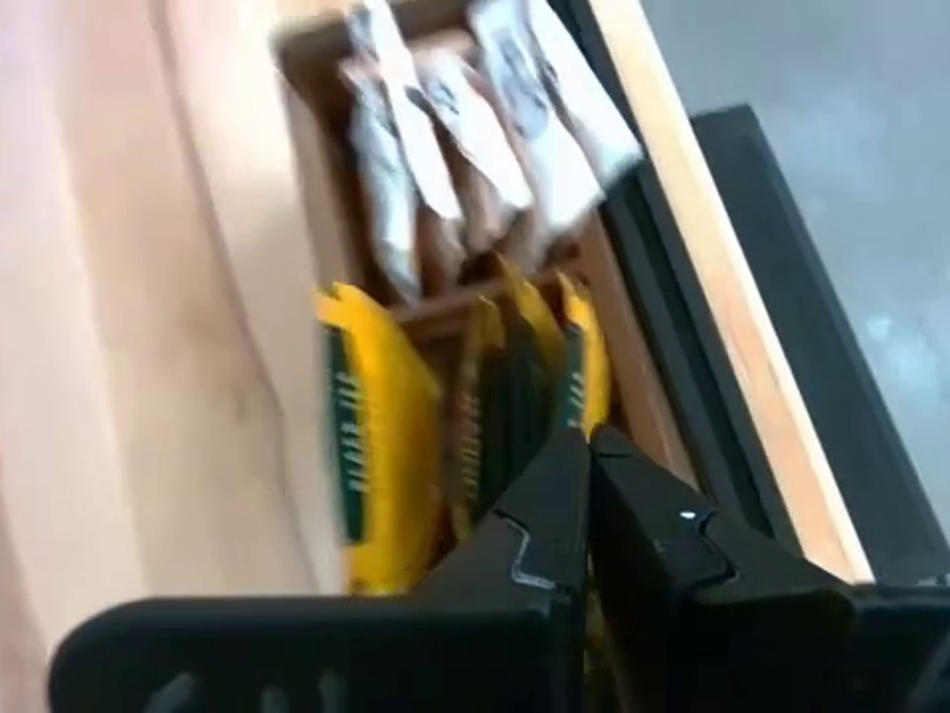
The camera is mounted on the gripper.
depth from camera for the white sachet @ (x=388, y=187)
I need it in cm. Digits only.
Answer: 15.2
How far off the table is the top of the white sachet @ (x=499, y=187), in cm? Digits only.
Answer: 7.4
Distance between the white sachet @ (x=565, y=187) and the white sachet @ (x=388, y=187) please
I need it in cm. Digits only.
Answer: 4.1
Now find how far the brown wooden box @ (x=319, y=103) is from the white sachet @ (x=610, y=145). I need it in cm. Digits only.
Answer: 9.5
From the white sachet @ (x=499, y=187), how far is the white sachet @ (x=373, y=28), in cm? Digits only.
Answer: 5.1
